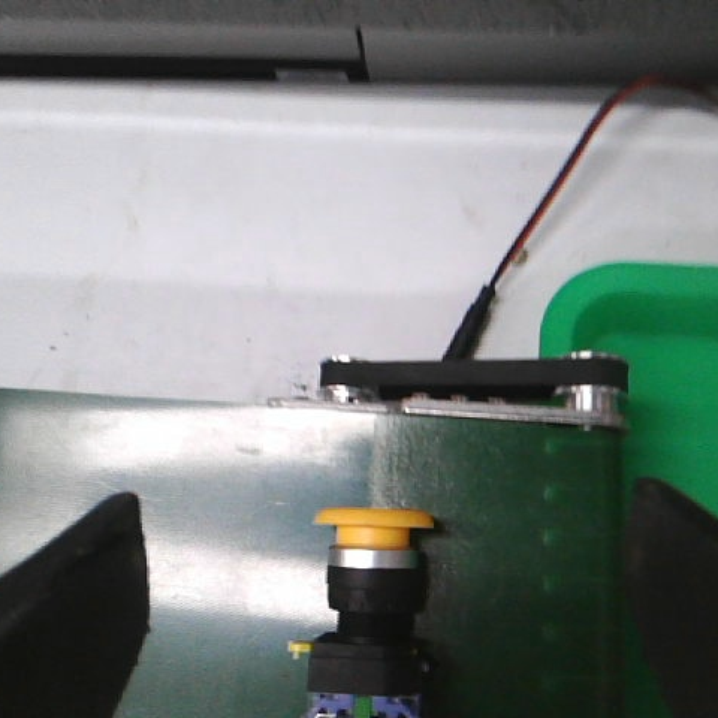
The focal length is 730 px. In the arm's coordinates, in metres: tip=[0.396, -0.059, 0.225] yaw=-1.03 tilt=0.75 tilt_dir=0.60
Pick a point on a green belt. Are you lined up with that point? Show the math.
Green belt: pixel (208, 495)
Going straight down, the gripper lands at: (421, 594)
Gap right in the picture ≈ -0.074 m
Gap up in the picture ≈ 0.035 m
Picture right, in the arm's axes = (cos(yaw), sin(yaw)) = (cos(-1.03), sin(-1.03)) = (0.515, -0.857)
Picture up, in the arm's axes = (-sin(yaw), cos(yaw)) = (0.857, 0.515)
Move = gap right × picture right + gap up × picture up = -0.074 × (0.515, -0.857) + 0.035 × (0.857, 0.515) = (-0.008, 0.081) m
Target = tip + move = (0.396, -0.059) + (-0.008, 0.081) = (0.388, 0.022) m
Distance to move = √((-0.008)² + 0.081²) = 0.081 m
Lined up (within 0.02 m)? 0.081 ≥ 0.02, so no
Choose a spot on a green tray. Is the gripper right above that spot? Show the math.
Green tray: pixel (715, 389)
Going straight down, the gripper lands at: (421, 594)
Gap right in the picture ≈ 0.128 m
Gap up in the picture ≈ 0.085 m
Picture right, in the arm's axes = (cos(yaw), sin(yaw)) = (cos(-1.03), sin(-1.03)) = (0.515, -0.857)
Picture up, in the arm's axes = (-sin(yaw), cos(yaw)) = (0.857, 0.515)
Move = gap right × picture right + gap up × picture up = 0.128 × (0.515, -0.857) + 0.085 × (0.857, 0.515) = (0.139, -0.066) m
Target = tip + move = (0.396, -0.059) + (0.139, -0.066) = (0.535, -0.125) m
Distance to move = √(0.139² + (-0.066)²) = 0.154 m
Lined up (within 0.02 m)? 0.154 ≥ 0.02, so no
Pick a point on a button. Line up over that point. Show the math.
Button: pixel (373, 600)
Going straight down, the gripper lands at: (421, 594)
Gap right in the picture ≈ -0.014 m
Gap up in the picture ≈ -0.002 m
Picture right, in the arm's axes = (cos(yaw), sin(yaw)) = (cos(-1.03), sin(-1.03)) = (0.515, -0.857)
Picture up, in the arm's axes = (-sin(yaw), cos(yaw)) = (0.857, 0.515)
Move = gap right × picture right + gap up × picture up = -0.014 × (0.515, -0.857) + (-0.002) × (0.857, 0.515) = (-0.009, 0.011) m
Target = tip + move = (0.396, -0.059) + (-0.009, 0.011) = (0.387, -0.048) m
Distance to move = √((-0.009)² + 0.011²) = 0.014 m
Lined up already (within 0.02 m)? 0.014 < 0.02, so yes
